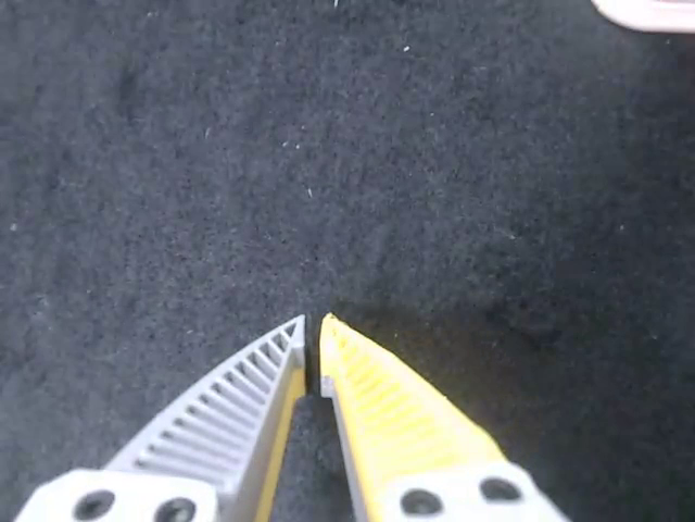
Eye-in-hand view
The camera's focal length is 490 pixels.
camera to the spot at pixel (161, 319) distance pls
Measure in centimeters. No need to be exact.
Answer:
Roughly 14 centimeters
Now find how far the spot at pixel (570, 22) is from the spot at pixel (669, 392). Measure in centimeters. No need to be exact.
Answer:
Roughly 10 centimeters
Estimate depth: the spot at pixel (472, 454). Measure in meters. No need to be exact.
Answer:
Roughly 0.08 meters
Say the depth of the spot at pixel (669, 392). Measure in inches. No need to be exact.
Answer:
Roughly 5 inches
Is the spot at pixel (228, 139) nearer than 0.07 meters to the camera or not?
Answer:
No
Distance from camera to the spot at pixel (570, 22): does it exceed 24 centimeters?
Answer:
No
